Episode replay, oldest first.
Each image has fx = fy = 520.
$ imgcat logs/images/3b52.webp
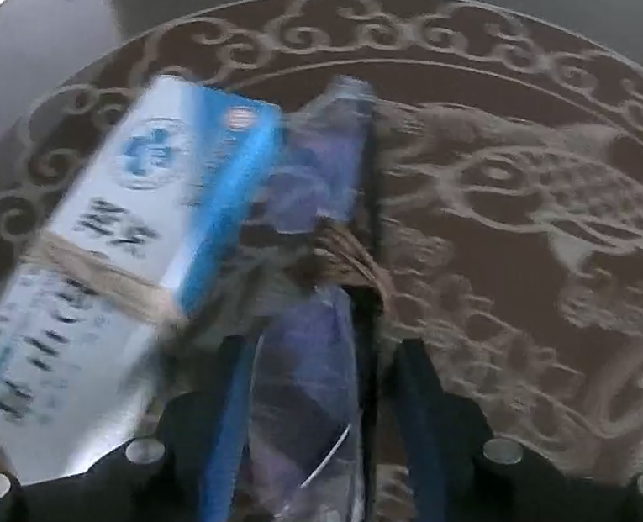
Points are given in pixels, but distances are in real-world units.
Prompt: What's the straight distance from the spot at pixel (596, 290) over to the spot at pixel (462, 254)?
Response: 4.5 centimetres.

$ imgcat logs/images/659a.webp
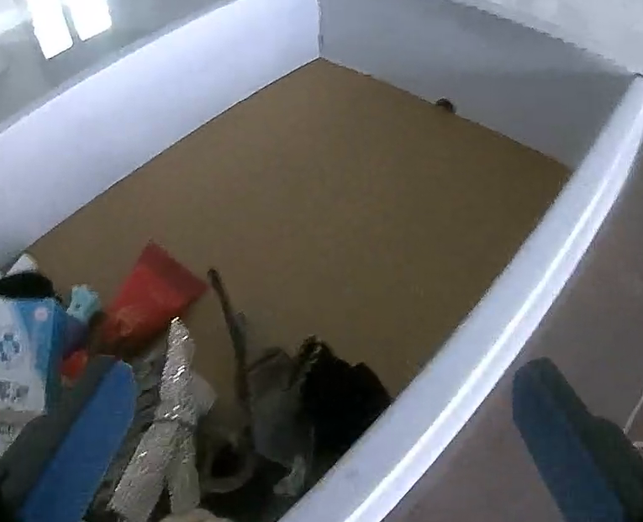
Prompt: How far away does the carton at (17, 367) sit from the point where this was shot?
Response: 20.5 centimetres.

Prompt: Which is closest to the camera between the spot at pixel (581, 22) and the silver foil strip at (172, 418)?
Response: The silver foil strip at (172, 418).

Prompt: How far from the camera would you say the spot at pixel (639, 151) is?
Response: 39.0 centimetres.

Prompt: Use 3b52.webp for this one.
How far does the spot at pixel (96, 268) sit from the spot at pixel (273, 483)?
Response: 6.6 centimetres.

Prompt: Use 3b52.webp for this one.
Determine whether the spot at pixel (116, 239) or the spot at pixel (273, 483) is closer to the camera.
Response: The spot at pixel (273, 483).

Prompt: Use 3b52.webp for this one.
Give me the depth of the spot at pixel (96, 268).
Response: 12.0 centimetres.

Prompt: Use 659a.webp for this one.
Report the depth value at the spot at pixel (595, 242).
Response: 33.5 centimetres.

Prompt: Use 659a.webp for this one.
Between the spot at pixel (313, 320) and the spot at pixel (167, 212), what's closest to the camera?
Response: The spot at pixel (313, 320).

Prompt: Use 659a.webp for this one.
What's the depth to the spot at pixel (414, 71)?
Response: 42.5 centimetres.

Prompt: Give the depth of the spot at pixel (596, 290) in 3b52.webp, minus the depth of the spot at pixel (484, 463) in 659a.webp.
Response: -10.8 centimetres.

